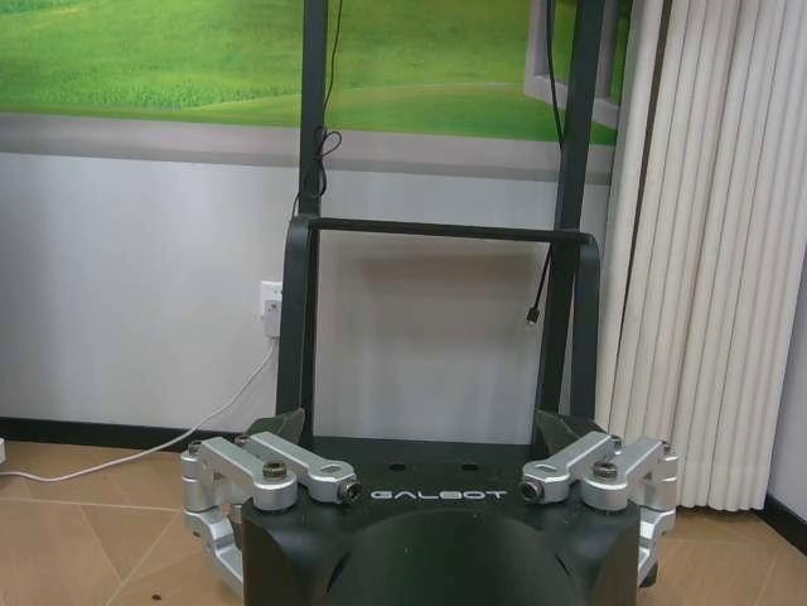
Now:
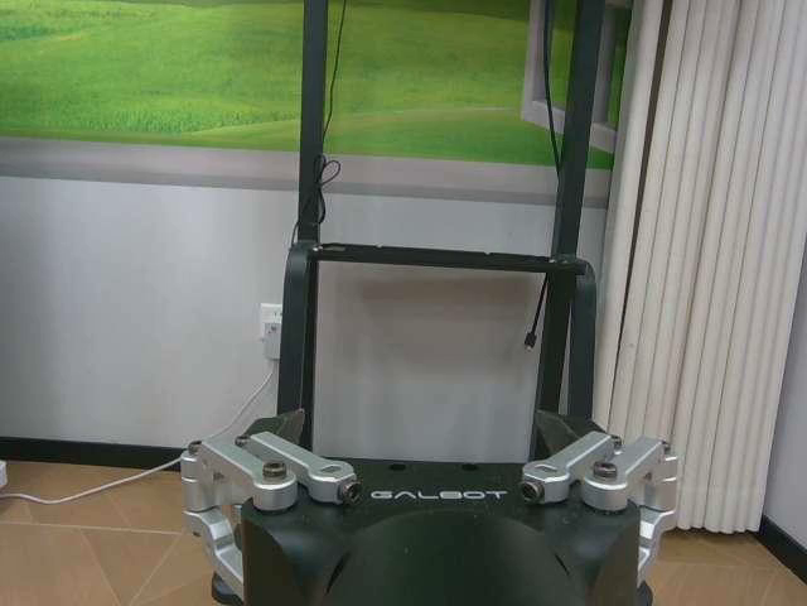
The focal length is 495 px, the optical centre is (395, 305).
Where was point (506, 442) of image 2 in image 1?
[508, 421]
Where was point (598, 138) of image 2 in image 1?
[601, 113]
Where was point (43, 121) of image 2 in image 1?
[41, 96]
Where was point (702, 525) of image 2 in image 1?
[706, 503]
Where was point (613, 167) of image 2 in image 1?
[616, 147]
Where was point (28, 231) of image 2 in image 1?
[26, 208]
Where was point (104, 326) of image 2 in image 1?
[102, 304]
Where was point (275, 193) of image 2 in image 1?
[275, 170]
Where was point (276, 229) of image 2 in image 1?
[277, 205]
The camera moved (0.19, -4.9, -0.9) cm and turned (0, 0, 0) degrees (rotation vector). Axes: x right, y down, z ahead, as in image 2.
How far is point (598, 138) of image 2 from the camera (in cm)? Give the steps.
Match in image 1: (601, 113)
Lens distortion: small
Without the rotation = (601, 113) rotated by (0, 0, 0) degrees = (601, 113)
Parallax in y = 113 - 138 = -25 px
Pixels from centre = 113 - 305 = -192 px
Depth = (focal length * move down - pixels from centre * move ahead) / parallax = (495 * (-4.9) - (-192) * (-0.9)) / (-25) = (-2425.5 - 172.8) / (-25) = -2598.3 / (-25) = 103.9 cm
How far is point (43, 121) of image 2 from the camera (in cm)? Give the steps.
Match in image 1: (41, 96)
Lens distortion: small
Without the rotation = (41, 96) rotated by (0, 0, 0) degrees = (41, 96)
Parallax in y = 96 - 121 = -25 px
Pixels from centre = 96 - 305 = -209 px
Depth = (focal length * move down - pixels from centre * move ahead) / parallax = (495 * (-4.9) - (-209) * (-0.9)) / (-25) = (-2425.5 - 188.1) / (-25) = -2613.6 / (-25) = 104.5 cm
